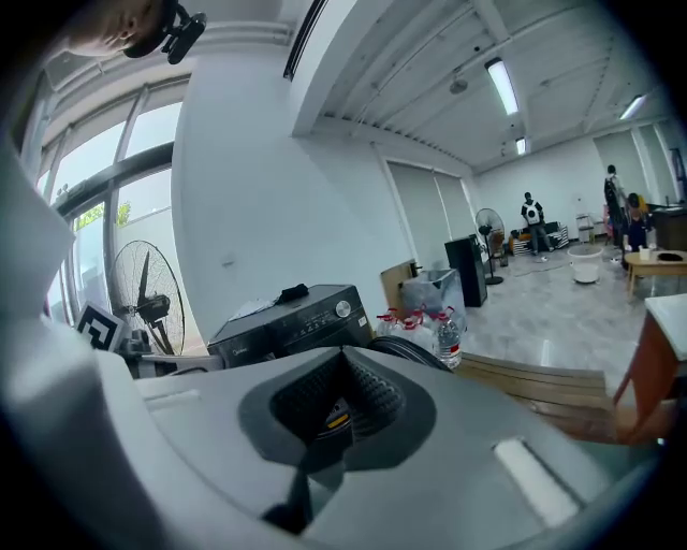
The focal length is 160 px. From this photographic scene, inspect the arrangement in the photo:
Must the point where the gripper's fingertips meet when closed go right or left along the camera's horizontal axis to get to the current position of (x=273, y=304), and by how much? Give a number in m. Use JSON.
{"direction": "left", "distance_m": 0.352}

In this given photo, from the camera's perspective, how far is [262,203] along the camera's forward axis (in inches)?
47.90

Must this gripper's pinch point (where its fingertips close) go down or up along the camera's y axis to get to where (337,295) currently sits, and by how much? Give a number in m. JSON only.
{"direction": "down", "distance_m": 0.053}

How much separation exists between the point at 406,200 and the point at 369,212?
99.0 centimetres

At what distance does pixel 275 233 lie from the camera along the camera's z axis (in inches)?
49.36

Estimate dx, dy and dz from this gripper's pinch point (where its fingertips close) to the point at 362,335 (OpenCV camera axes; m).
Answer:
(0.085, 0.231, 0.548)

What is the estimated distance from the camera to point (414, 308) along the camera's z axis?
1632 millimetres

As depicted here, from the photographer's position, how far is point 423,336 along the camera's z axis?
98.0 cm

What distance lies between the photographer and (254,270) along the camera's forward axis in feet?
3.805

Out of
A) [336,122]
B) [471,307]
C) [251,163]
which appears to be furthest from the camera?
[471,307]

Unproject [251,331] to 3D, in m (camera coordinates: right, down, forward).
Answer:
(-0.294, 0.200, 0.456)

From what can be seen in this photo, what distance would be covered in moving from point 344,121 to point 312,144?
573 mm

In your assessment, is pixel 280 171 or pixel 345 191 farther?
pixel 345 191

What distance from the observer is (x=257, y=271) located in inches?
45.96

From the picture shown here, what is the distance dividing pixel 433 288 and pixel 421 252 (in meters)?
1.108

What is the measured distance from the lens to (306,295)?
0.788 m

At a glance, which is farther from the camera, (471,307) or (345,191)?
(471,307)

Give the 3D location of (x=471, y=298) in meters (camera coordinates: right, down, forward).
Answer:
(1.893, 0.435, 2.011)

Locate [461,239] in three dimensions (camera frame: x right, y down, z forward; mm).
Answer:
(1697, -432, 2028)

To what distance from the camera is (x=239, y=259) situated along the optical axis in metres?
1.112

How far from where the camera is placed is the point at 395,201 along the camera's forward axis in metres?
1.943

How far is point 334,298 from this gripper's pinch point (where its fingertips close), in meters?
0.511

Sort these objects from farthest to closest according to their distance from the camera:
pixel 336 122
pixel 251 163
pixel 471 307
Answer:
pixel 471 307, pixel 336 122, pixel 251 163

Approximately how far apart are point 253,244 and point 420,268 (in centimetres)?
171.9

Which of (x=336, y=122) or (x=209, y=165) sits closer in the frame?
(x=209, y=165)

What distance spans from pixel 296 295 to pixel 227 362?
47.5 centimetres

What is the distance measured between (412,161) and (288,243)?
2.591 meters
